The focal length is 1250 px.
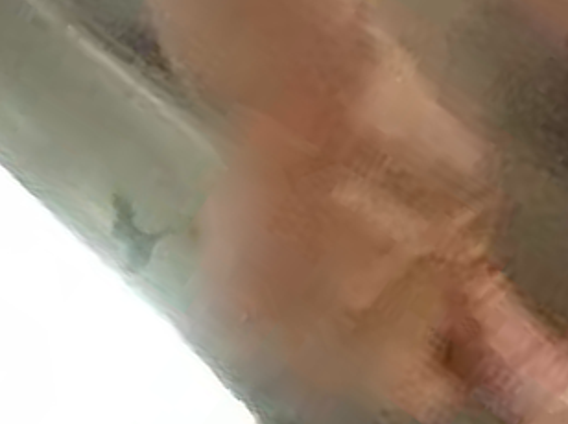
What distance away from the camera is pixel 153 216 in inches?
19.97

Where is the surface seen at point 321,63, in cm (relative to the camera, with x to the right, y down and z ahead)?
(1.0, -4.0, 34.3)

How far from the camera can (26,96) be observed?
1.800ft

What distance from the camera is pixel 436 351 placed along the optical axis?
365 millimetres

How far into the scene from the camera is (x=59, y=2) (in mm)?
570

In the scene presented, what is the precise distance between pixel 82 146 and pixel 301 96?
20.9cm

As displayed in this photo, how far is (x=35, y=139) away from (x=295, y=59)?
0.221 m

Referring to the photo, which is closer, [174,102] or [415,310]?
[415,310]

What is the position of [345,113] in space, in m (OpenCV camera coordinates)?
(0.017, -0.027, 0.344)

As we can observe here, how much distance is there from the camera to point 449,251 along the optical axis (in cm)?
36.3

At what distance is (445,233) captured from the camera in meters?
0.361

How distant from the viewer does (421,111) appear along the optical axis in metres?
0.356

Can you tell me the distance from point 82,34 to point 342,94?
250mm

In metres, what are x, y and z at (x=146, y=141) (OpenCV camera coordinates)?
(-0.059, -0.030, 0.532)

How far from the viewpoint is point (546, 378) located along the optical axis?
14.56 inches

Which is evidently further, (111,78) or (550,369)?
(111,78)

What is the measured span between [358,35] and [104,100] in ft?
0.756

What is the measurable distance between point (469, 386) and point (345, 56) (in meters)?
0.101

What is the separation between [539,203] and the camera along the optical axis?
421 millimetres

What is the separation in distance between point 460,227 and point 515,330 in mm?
35
